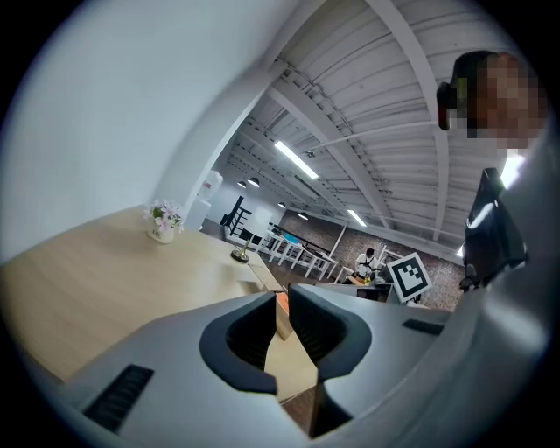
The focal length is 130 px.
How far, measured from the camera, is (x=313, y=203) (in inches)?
198.94

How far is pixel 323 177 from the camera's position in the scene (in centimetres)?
393.1

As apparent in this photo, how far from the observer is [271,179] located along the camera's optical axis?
16.264 ft

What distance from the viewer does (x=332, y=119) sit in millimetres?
1799

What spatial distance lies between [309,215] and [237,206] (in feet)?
9.46

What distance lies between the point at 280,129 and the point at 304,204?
9.793ft

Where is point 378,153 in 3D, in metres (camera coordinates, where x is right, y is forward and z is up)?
(1.742, 1.939, 1.222)

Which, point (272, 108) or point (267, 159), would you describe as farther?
point (267, 159)

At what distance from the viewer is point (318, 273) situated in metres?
4.58

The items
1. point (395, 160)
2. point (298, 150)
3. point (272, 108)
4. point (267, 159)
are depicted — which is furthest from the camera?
point (267, 159)

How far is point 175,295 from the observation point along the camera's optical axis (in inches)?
12.18

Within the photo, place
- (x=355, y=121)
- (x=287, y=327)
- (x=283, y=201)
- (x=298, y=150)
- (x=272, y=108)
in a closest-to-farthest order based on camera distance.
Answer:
(x=287, y=327)
(x=355, y=121)
(x=272, y=108)
(x=298, y=150)
(x=283, y=201)

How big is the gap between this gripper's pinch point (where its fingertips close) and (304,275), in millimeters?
4145

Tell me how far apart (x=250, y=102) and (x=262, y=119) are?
5.972 feet

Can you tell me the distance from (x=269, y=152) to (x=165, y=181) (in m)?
3.07

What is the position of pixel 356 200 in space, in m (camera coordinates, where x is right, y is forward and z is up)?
(2.541, 4.165, 0.688)

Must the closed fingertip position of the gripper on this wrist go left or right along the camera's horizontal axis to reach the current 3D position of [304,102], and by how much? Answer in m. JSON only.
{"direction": "right", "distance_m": 0.310}

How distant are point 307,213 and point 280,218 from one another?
3.722 ft

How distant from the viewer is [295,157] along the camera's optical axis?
2477 millimetres

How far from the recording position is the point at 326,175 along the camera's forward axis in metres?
3.72

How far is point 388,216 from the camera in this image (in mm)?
3521

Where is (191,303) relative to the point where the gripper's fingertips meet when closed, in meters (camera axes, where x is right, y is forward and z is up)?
(-0.288, 0.212, -0.200)

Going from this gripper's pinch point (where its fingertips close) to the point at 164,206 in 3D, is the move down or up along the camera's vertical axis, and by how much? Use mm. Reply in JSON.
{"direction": "up", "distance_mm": 113}

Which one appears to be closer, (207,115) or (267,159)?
(207,115)

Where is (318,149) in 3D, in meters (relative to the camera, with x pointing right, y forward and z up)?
(0.814, 2.748, 1.634)

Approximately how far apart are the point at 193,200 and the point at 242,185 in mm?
3485

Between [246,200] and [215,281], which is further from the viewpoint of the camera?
[246,200]
